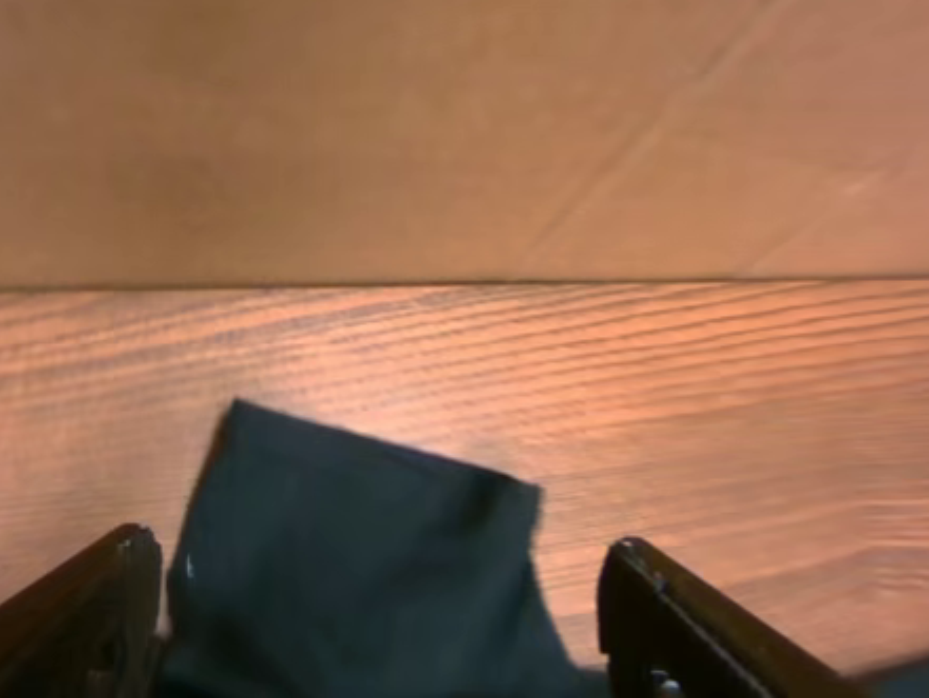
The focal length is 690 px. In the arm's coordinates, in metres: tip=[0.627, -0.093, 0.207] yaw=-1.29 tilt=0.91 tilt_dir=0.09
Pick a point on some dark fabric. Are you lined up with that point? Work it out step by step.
Dark fabric: at (352, 589)
Where the gripper would land if it went straight down: (258, 608)
Offset right in the image: about 0.039 m
Offset up in the image: about 0.009 m
Image right, in the arm's axes = (cos(yaw), sin(yaw)) = (cos(-1.29), sin(-1.29)) = (0.277, -0.961)
Image up, in the arm's axes = (-sin(yaw), cos(yaw)) = (0.961, 0.277)
Move = offset right * image right + offset up * image up = 0.039 * (0.277, -0.961) + 0.009 * (0.961, 0.277) = (0.019, -0.035) m
Target = tip + move = (0.627, -0.093) + (0.019, -0.035) = (0.646, -0.128) m
Length of the move = sqrt(0.019^2 + (-0.035)^2) = 0.040 m
Lined up (within 0.02 m)? 0.040 >= 0.02, so no
